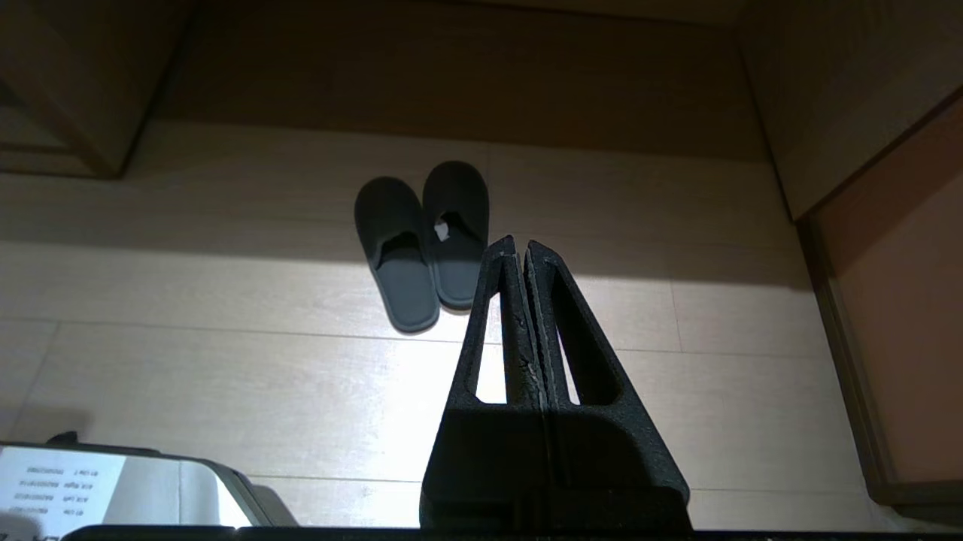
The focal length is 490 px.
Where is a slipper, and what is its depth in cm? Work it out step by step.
Pixel: (389, 219)
Opposite edges: (369, 262), (425, 247)
Apparent size = sqrt((425 - 369)^2 + (262 - 247)^2) = 58 px
Physical size: about 9.1 cm
Depth = focal length * physical size / apparent size = 490 * 9.1 / 58 = 76.9 cm
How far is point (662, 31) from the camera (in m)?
1.078
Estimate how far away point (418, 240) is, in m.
0.746
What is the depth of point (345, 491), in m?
0.637
